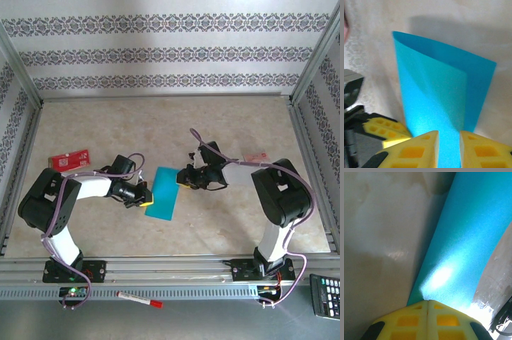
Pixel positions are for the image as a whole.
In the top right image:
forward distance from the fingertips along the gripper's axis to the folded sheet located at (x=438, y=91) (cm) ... 3.2
